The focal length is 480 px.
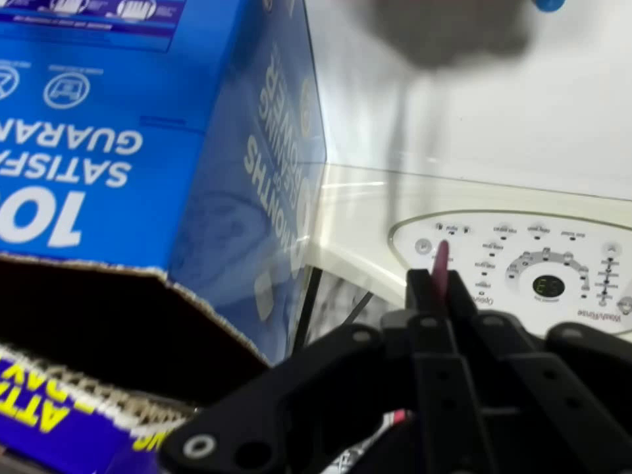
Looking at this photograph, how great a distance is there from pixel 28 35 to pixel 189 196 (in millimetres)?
113

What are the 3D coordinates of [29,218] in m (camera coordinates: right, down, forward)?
(-0.105, -0.007, 0.186)

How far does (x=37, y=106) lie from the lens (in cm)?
20.9

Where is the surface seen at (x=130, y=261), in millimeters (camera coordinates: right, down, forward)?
(-66, 9, 178)

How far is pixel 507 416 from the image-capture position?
91 millimetres

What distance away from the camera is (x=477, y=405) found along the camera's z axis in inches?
3.40

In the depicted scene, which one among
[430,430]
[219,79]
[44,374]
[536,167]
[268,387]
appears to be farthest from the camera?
[536,167]

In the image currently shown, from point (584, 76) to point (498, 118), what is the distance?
7.8 centimetres

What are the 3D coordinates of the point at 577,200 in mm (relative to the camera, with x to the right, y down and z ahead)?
(276, -39, 493)

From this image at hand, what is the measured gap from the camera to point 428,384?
0.092 m

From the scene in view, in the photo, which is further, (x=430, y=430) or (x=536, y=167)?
(x=536, y=167)

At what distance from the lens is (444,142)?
0.474m

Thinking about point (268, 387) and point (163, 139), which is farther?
point (163, 139)

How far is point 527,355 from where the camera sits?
0.101m

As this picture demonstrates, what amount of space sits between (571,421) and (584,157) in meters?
0.432

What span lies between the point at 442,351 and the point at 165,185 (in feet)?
0.425

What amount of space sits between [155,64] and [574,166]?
15.80 inches

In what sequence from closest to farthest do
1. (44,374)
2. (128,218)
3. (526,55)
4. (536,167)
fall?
(44,374)
(128,218)
(526,55)
(536,167)

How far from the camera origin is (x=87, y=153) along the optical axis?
198mm

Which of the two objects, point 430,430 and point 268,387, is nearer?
point 430,430

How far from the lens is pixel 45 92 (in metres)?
0.212

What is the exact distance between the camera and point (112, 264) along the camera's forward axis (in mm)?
178

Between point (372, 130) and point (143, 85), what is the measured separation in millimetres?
307
